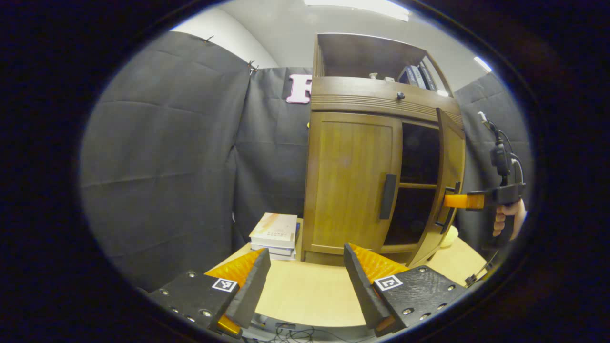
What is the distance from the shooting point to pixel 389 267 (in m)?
0.07

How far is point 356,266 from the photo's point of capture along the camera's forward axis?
0.290 feet

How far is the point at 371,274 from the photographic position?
0.241ft

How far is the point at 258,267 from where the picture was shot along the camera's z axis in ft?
0.30

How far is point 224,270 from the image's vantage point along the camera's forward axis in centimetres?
7.4

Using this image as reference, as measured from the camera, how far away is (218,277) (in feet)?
0.21

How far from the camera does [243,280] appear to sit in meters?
0.07

